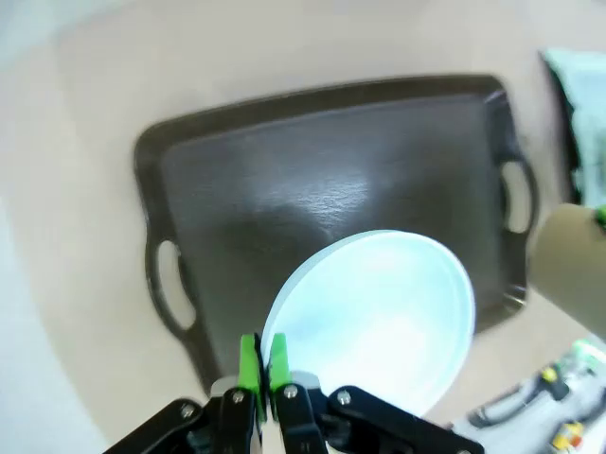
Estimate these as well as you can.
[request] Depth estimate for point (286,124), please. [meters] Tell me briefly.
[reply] 0.31 meters from the camera.
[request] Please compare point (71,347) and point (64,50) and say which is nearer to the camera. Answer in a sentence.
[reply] Point (64,50) is the nearer one.
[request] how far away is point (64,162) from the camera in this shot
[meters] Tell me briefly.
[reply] Estimated at 0.28 meters.
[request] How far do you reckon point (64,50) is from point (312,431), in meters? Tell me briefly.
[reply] Around 0.39 meters, point to point.
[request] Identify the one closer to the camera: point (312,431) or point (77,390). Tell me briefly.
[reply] Point (312,431), by the look of it.
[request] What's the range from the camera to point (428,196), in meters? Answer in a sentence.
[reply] That's 0.34 meters.
